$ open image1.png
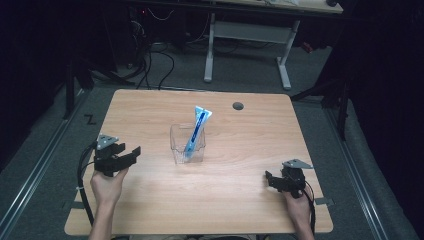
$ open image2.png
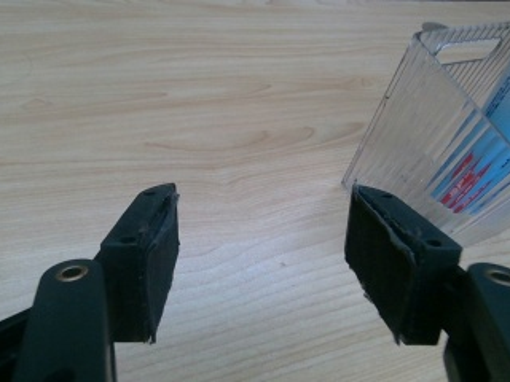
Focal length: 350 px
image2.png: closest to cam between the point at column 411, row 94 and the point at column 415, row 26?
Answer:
The point at column 411, row 94
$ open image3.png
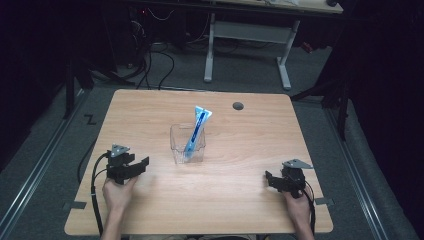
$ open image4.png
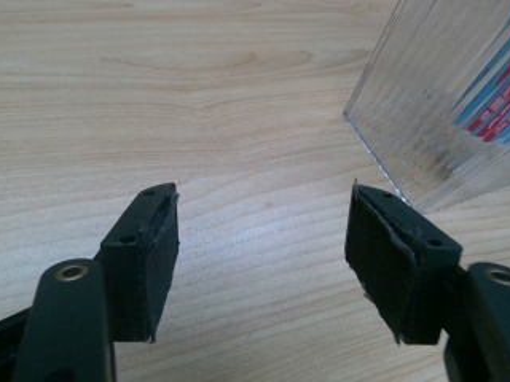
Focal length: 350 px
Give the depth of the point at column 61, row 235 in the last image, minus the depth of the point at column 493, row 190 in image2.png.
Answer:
-2.2 centimeters
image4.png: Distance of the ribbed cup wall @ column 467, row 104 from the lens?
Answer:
14.8 centimeters
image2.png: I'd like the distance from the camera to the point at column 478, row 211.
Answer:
17.3 centimeters
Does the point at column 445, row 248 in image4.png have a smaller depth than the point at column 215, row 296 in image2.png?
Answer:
Yes
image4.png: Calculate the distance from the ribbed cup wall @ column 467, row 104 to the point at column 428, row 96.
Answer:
1.9 centimeters
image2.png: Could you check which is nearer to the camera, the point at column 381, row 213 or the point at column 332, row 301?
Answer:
The point at column 381, row 213
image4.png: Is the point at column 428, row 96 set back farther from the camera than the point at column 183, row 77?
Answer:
No
